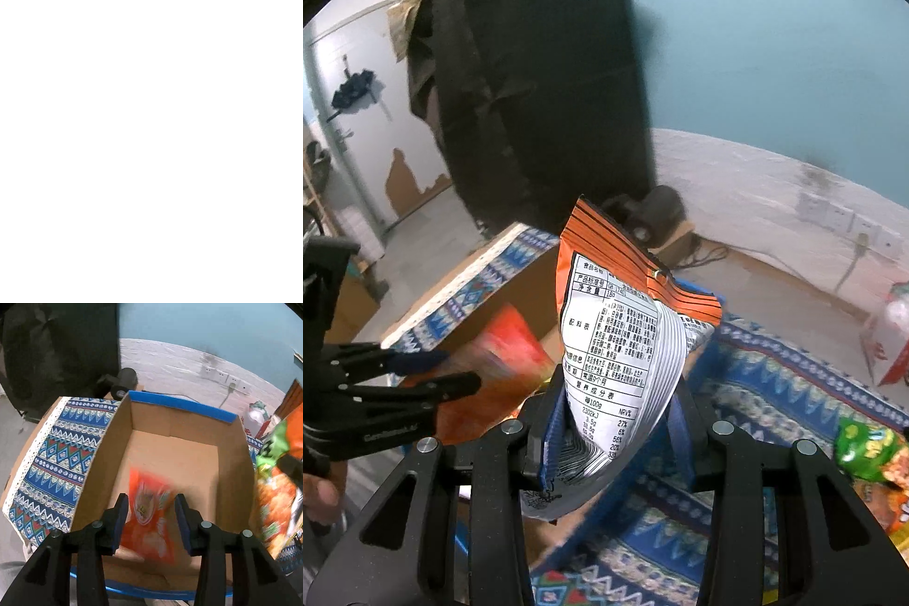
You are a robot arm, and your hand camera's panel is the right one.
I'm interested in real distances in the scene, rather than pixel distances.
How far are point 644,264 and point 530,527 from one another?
0.961 feet

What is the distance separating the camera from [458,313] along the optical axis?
1.546ft

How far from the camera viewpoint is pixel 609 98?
0.646m

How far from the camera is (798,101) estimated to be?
452mm

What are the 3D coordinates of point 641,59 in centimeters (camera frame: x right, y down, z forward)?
(9.8, -73.7, 63.9)

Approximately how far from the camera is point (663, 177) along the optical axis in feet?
3.054

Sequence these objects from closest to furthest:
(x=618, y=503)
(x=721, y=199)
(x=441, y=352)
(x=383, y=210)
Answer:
(x=441, y=352) < (x=618, y=503) < (x=721, y=199) < (x=383, y=210)

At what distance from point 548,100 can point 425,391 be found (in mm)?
657

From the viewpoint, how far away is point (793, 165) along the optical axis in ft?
1.921

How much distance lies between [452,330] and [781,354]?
0.376m

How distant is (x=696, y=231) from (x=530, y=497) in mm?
1036

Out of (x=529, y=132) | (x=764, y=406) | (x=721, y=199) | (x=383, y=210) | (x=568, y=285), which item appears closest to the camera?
(x=568, y=285)

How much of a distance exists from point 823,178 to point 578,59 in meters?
0.696

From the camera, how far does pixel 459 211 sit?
65.76 inches

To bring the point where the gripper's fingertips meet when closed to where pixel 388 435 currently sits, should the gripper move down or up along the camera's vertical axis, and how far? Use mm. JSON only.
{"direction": "down", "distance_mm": 30}

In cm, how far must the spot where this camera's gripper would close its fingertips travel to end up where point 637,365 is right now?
4.1

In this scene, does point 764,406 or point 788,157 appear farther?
point 788,157

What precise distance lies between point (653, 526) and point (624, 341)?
23.0cm

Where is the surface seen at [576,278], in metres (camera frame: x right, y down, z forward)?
(-0.009, -0.008, 0.091)

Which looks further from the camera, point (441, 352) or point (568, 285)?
point (441, 352)

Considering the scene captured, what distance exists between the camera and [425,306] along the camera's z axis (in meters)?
0.488

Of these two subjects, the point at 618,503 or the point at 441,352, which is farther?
the point at 618,503

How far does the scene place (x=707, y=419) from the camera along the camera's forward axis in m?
0.081

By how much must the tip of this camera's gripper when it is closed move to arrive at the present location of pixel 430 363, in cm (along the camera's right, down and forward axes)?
(-15.1, 1.4, 7.3)

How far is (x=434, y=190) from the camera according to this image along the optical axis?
2.015 meters

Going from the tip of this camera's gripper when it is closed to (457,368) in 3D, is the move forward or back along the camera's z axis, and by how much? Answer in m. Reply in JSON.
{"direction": "forward", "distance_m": 0.081}

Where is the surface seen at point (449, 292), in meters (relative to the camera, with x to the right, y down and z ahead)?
(-0.305, -0.019, 0.505)
